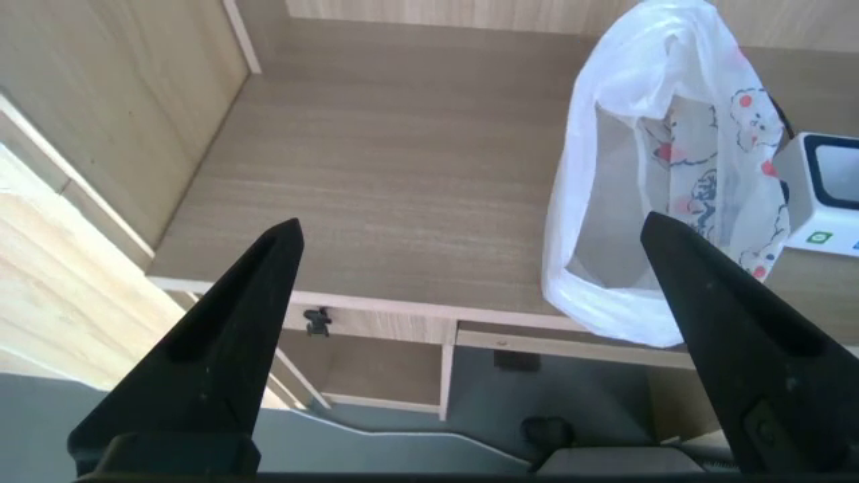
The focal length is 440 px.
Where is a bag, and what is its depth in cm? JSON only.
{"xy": [673, 140], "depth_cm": 52.0}
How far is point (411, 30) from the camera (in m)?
0.660
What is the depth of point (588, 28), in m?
0.651
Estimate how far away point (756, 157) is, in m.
0.405
